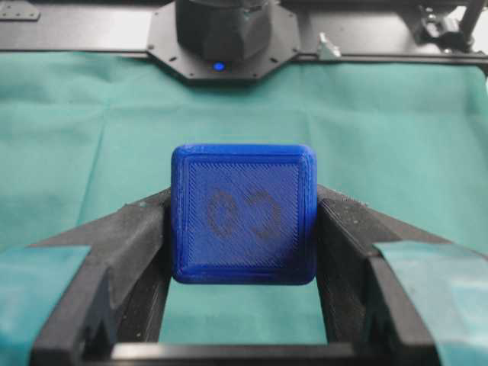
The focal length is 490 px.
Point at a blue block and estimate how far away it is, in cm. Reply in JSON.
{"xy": [245, 198], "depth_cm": 14.0}
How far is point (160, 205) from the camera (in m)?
0.140
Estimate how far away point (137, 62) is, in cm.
60.7
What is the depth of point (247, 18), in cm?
55.5
